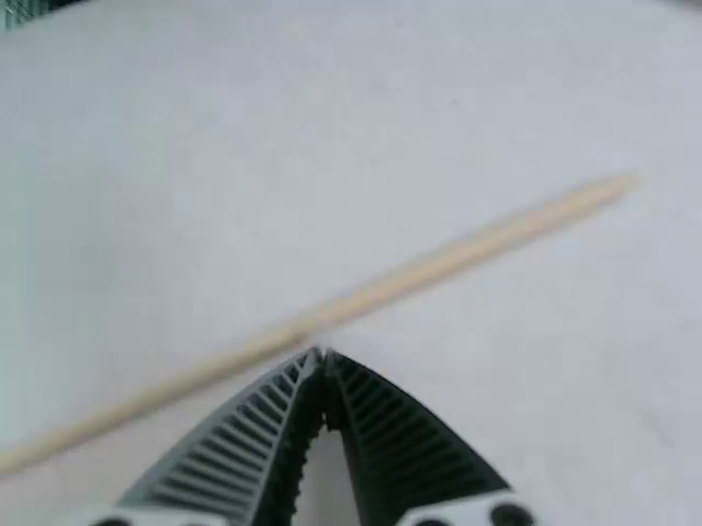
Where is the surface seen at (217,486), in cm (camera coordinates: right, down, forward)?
(-2.0, 3.8, 8.3)

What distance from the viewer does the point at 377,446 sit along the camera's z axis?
0.094 m

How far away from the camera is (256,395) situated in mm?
106

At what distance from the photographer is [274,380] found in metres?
0.113

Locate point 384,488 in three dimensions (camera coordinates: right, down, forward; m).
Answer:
(0.008, 0.039, 0.085)

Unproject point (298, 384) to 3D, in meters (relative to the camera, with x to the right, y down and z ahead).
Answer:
(-0.009, 0.028, 0.111)

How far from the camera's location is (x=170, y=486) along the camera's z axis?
0.272 ft

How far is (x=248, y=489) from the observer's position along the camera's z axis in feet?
0.273

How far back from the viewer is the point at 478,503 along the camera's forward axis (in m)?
0.078

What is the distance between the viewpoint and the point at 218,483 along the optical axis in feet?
0.274

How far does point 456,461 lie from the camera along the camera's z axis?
0.288 feet

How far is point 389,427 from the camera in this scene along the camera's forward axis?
9.8 cm
